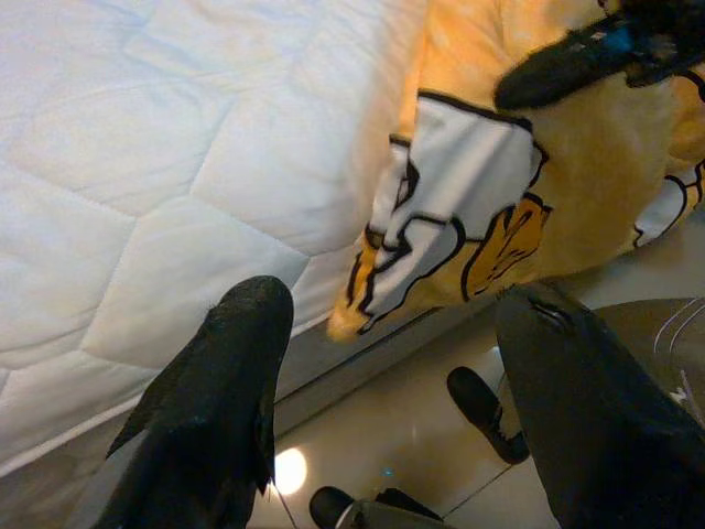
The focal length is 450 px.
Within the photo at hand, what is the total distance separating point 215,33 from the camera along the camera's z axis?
328 mm

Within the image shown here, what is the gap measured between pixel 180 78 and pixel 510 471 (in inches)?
30.87

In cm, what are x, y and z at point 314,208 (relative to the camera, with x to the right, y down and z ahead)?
(-2.8, -3.9, 30.6)

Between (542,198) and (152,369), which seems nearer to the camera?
(152,369)

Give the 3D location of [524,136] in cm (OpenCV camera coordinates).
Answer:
(11.3, -8.7, 29.6)

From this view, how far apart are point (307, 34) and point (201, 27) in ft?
0.260

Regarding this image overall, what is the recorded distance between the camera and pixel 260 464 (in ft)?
0.247

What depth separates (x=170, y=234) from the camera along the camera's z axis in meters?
0.279

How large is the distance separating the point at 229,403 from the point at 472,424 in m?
0.823

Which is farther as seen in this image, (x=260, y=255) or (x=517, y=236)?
(x=517, y=236)

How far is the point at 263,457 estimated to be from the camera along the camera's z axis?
75 millimetres

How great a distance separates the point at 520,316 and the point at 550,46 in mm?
243

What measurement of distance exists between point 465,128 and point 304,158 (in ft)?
0.353

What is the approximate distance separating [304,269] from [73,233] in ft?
0.468

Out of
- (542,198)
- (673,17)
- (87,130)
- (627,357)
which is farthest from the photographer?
(542,198)

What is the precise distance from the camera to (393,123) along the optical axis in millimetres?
320

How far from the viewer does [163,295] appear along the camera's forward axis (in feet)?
0.908

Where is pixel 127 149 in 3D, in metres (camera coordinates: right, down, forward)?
(-0.146, -0.075, 0.286)

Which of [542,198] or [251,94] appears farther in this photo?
[542,198]

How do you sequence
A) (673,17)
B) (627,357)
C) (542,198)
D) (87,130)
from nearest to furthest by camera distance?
1. (627,357)
2. (673,17)
3. (87,130)
4. (542,198)

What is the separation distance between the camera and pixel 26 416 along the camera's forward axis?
0.258 metres

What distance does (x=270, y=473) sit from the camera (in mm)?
77

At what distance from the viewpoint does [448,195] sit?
306 mm
